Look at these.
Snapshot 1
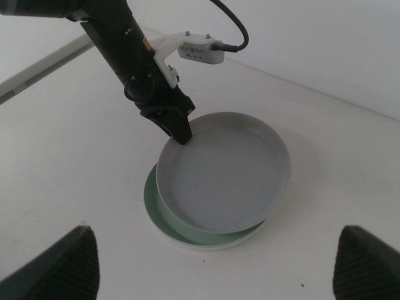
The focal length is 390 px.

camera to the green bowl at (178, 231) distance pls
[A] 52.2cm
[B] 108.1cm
[A] 52.2cm
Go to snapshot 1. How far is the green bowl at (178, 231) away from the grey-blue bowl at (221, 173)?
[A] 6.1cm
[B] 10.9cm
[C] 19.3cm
[B] 10.9cm
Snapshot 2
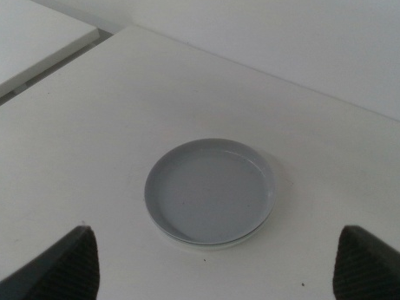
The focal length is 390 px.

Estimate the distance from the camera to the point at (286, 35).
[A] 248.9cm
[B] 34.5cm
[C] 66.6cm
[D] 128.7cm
[C] 66.6cm
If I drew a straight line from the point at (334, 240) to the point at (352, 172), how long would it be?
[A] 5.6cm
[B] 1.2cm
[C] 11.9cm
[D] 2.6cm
[C] 11.9cm
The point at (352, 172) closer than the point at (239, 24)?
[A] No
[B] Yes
[B] Yes
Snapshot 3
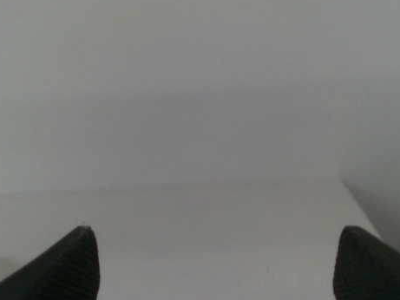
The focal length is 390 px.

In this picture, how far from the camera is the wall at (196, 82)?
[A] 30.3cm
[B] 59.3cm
[B] 59.3cm
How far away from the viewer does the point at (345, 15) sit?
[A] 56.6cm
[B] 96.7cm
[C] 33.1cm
[A] 56.6cm
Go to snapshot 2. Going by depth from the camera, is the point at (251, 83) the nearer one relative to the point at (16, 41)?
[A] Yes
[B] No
[A] Yes
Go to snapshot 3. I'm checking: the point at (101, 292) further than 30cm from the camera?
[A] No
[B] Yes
[B] Yes
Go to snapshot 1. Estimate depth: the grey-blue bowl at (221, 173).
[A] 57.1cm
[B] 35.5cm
[A] 57.1cm
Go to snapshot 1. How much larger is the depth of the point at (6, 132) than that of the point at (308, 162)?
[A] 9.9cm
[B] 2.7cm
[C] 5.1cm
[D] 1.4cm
[A] 9.9cm
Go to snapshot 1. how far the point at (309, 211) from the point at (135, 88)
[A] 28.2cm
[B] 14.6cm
[A] 28.2cm
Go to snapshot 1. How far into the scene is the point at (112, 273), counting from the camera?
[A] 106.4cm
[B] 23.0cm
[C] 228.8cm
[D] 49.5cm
[D] 49.5cm
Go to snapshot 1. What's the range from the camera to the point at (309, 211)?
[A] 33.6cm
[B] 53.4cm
[B] 53.4cm
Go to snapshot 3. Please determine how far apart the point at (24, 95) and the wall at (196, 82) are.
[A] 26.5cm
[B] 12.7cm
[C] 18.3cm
[A] 26.5cm
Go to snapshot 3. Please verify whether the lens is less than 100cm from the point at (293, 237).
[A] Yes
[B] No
[A] Yes
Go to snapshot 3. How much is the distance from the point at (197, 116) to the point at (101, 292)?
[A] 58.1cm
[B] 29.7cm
[B] 29.7cm
